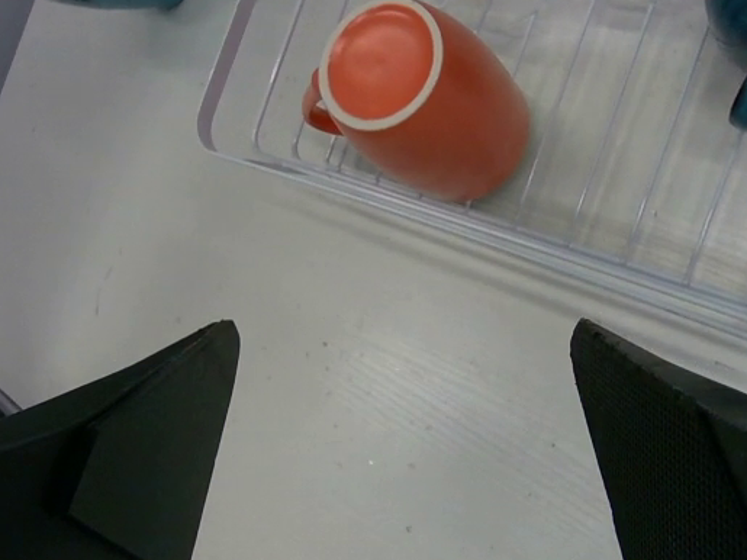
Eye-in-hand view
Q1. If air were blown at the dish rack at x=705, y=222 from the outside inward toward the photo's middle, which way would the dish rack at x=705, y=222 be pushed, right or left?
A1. Left.

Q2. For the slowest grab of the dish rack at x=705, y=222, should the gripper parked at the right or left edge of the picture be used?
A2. Left.

